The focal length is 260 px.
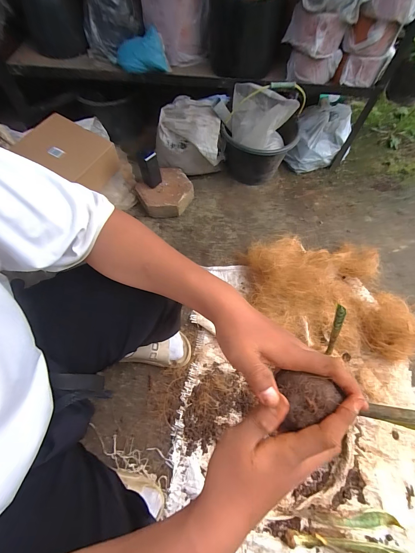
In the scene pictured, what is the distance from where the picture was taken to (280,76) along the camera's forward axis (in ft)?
2.956

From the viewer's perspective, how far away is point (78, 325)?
1.452ft

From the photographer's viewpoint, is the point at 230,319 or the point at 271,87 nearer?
the point at 230,319

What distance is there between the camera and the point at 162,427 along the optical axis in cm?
70.3

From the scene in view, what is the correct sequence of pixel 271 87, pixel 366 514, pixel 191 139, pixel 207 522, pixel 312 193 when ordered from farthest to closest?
pixel 312 193
pixel 191 139
pixel 271 87
pixel 366 514
pixel 207 522

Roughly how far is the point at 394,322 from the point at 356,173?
726mm

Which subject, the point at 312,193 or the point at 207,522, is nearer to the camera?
the point at 207,522

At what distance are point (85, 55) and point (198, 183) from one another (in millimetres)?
548

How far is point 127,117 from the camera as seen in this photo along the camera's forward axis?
1.027m

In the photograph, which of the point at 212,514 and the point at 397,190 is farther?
the point at 397,190

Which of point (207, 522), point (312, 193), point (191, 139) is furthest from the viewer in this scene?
point (312, 193)

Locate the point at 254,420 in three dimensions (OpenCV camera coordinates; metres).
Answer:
(0.041, 0.127, 0.229)

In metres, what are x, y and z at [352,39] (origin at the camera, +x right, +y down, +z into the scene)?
(0.421, -0.687, 0.752)

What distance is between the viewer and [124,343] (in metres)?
0.461

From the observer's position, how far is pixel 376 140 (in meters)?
1.237

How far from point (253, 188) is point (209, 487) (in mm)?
1033

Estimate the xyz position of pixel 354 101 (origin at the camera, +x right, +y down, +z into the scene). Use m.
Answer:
(0.773, -0.923, 1.371)

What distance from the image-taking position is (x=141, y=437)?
694 mm

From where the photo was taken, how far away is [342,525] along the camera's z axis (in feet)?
2.019

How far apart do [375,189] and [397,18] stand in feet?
1.874

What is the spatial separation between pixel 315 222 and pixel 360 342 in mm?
478

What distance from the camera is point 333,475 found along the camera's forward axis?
653 millimetres

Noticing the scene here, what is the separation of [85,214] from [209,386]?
1.940 feet
